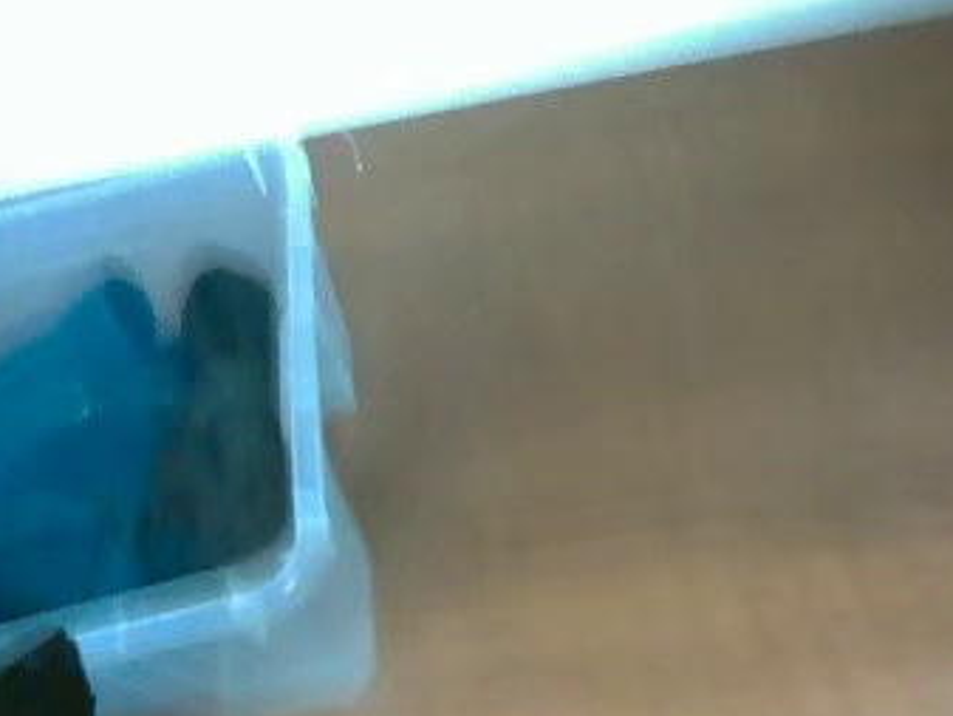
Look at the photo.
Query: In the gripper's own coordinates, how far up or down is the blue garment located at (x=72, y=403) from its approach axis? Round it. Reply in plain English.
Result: For the arm to point straight at the blue garment located at (x=72, y=403), its up/down shift in gripper coordinates is 15 cm down.
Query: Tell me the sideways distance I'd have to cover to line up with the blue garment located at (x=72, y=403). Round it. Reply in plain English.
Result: Roughly 24 cm left for the blue garment located at (x=72, y=403).
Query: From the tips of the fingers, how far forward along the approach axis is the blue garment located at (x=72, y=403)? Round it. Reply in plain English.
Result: Estimated 34 cm.
